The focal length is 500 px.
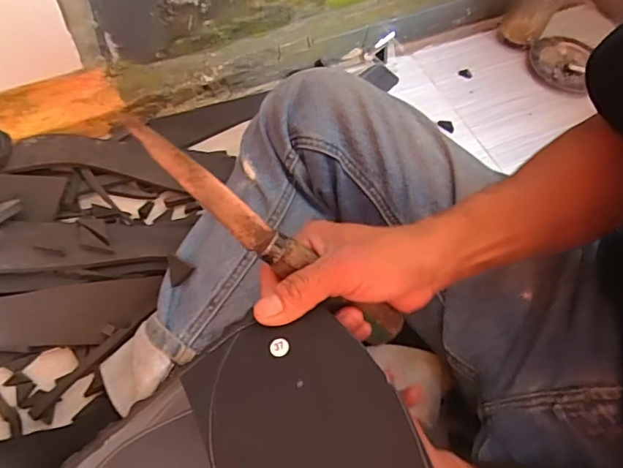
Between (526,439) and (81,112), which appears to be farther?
(81,112)

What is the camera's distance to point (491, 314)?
0.421 meters

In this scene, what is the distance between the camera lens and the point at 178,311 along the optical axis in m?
0.447

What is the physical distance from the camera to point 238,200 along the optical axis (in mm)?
294

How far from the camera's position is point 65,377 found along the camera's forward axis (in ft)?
1.573

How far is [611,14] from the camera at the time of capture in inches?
33.66

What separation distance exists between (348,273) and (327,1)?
1.788 feet

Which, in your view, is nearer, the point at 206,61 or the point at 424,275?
the point at 424,275

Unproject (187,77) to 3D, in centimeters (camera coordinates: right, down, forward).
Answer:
(-16.3, -20.6, 65.8)

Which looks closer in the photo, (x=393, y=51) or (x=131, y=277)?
(x=131, y=277)

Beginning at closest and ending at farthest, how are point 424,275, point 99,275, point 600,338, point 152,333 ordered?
1. point 424,275
2. point 600,338
3. point 152,333
4. point 99,275

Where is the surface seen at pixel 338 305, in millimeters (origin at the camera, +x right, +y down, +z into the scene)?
(17, 44, 310)

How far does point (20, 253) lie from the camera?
50.3 cm

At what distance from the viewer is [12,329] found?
477mm

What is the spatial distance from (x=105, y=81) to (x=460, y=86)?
49.2cm

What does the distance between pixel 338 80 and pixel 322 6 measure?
1.021 ft

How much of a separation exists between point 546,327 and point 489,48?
0.536 m

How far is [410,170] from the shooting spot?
0.447 metres

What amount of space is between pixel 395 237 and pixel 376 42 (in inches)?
20.37

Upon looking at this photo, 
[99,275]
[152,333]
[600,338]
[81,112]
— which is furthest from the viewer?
[81,112]

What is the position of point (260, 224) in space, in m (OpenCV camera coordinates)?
(-0.031, -0.005, 0.300)

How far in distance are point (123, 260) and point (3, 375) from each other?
0.506ft

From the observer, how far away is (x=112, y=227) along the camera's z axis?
1.753 feet
